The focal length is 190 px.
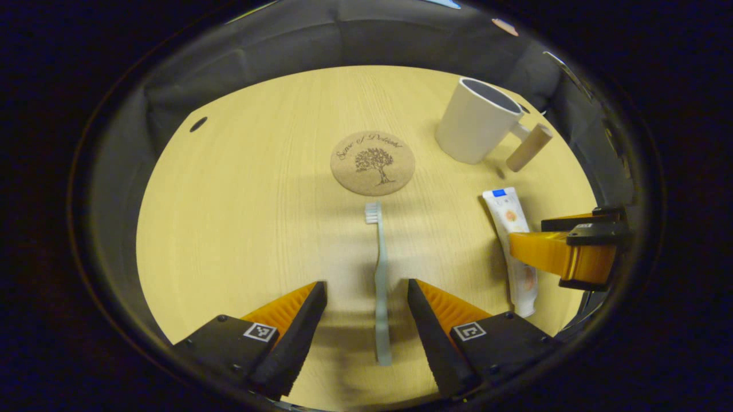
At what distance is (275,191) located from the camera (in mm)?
189

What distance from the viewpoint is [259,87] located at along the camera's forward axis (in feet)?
0.990

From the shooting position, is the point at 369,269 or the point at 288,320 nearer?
the point at 288,320

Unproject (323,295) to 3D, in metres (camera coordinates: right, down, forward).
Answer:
(-0.037, 0.083, 0.140)

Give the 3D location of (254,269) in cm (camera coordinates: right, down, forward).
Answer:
(-11.5, 6.9, 15.6)

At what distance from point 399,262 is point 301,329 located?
0.351ft

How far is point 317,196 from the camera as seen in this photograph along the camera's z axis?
18.8cm

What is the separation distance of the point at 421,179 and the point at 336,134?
5.21 inches

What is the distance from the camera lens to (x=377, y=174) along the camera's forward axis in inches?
7.44

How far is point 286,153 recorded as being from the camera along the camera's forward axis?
21.1 centimetres

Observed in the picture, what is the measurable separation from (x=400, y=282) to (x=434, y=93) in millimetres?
382

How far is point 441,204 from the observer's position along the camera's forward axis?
0.181 meters

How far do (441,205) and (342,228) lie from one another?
0.344 feet

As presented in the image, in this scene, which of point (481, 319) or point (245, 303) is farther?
point (245, 303)

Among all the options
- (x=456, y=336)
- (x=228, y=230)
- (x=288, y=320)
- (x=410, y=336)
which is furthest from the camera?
(x=228, y=230)

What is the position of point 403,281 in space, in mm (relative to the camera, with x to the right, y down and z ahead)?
(34, 73, 154)

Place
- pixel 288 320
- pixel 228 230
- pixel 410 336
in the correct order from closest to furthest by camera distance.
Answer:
pixel 288 320 → pixel 410 336 → pixel 228 230

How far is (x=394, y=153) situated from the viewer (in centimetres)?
19.9

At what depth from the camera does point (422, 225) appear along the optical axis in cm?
17.2

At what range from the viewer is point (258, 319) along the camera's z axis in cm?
8.0

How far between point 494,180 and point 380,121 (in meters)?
0.182

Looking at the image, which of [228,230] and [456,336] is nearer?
[456,336]

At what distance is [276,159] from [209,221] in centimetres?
13.1
